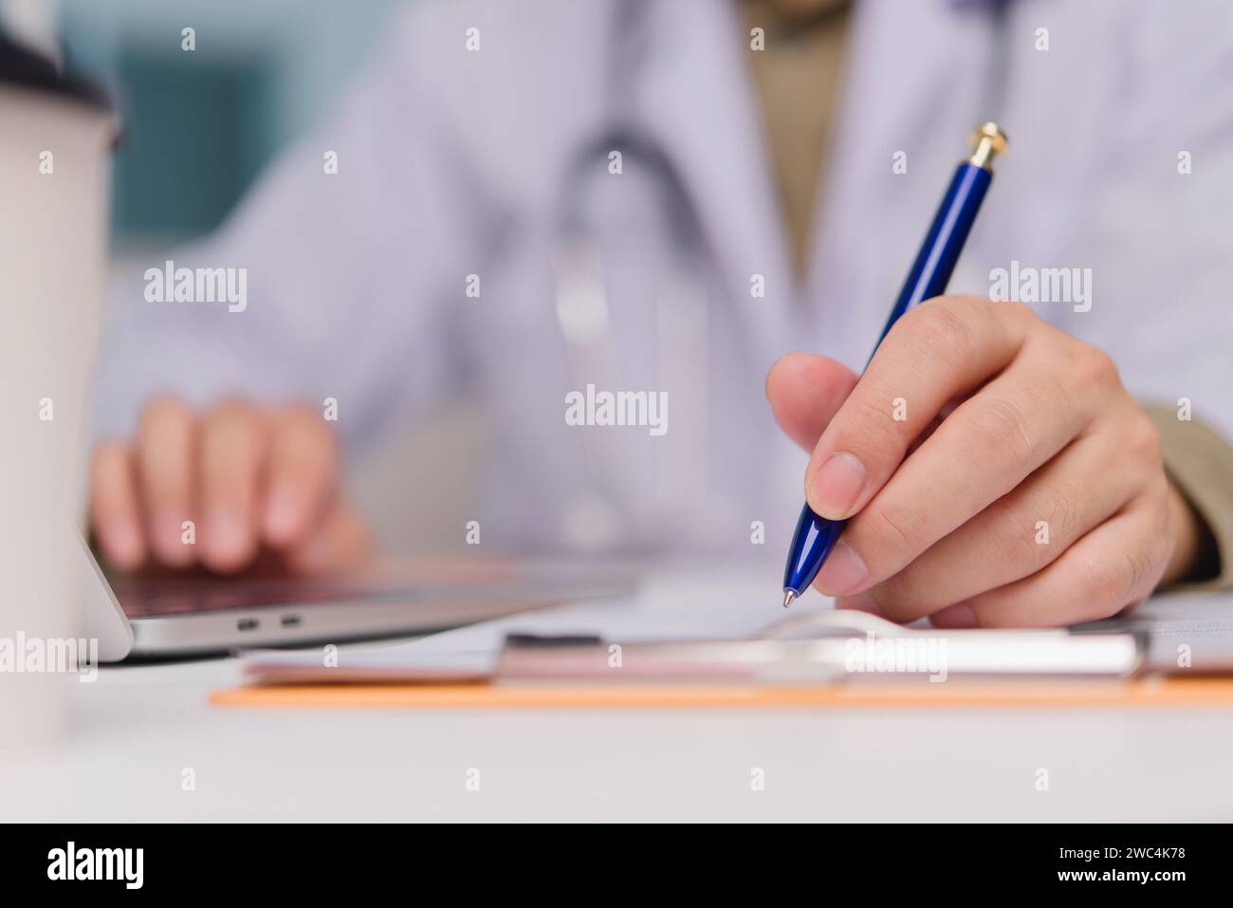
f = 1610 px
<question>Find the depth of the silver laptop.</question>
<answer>around 57.3cm</answer>
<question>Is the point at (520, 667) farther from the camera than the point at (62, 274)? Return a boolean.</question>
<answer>true</answer>
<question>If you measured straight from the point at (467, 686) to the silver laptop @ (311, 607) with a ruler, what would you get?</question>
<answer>around 8.9cm</answer>
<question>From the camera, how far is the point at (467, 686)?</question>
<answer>around 51.1cm</answer>
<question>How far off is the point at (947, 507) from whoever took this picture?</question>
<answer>around 54.7cm</answer>
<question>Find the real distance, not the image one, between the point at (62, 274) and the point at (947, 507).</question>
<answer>around 29.3cm</answer>
